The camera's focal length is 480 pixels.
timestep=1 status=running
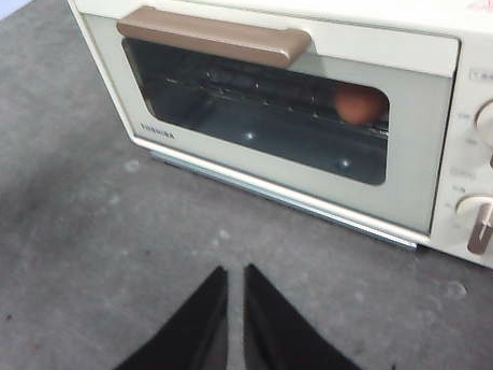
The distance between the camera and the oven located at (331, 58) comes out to 28.6 cm.
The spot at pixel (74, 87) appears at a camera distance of 62.7 cm.
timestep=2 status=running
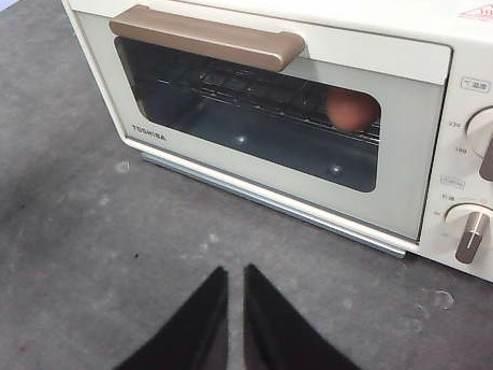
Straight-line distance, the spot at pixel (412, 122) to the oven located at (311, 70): 6.7 cm.
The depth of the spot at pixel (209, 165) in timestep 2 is 44.1 cm.
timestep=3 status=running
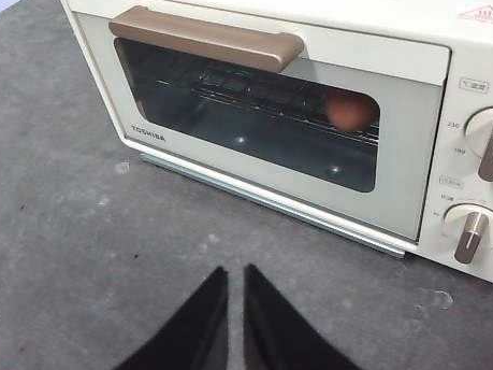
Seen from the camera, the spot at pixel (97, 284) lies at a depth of 40.7 cm.
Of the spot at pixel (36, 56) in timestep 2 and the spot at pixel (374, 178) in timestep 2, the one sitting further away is the spot at pixel (36, 56) in timestep 2.
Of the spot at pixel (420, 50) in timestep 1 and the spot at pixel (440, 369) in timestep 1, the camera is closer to the spot at pixel (420, 50) in timestep 1.
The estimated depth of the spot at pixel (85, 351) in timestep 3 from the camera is 36.7 cm.
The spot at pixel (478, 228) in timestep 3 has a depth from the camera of 29.1 cm.
